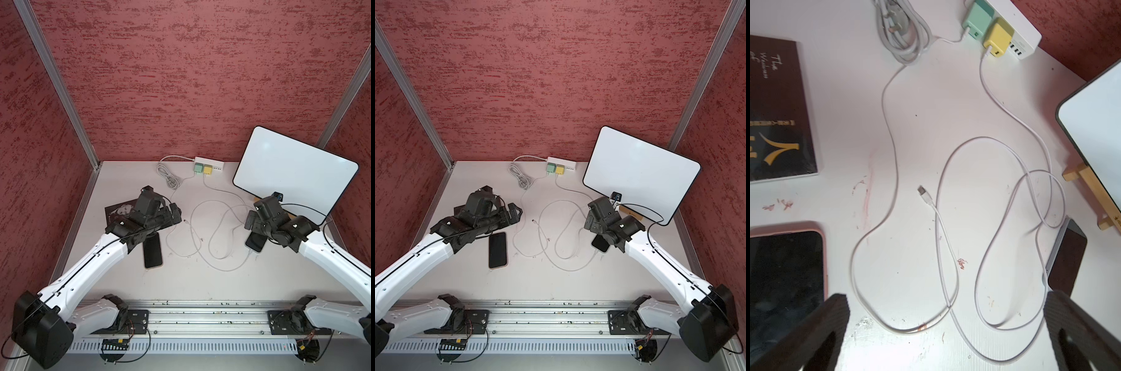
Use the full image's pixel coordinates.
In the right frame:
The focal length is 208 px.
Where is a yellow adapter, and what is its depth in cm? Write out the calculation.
Location: (998, 39)
Opposite edges: (988, 30), (1008, 45)
Size in pixels = √((1008 - 988)² + (45 - 30)²) = 25 px
True size ≈ 4.7 cm
Distance from the camera = focal length · true size / size in pixels = 208 · 4.7 / 25 = 39.1 cm
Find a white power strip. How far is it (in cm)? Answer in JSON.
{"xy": [1021, 29], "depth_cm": 39.6}
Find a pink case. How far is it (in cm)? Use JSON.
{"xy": [778, 288], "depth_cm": 20.4}
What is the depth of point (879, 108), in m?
0.29
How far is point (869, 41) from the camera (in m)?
0.30
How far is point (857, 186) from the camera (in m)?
0.26
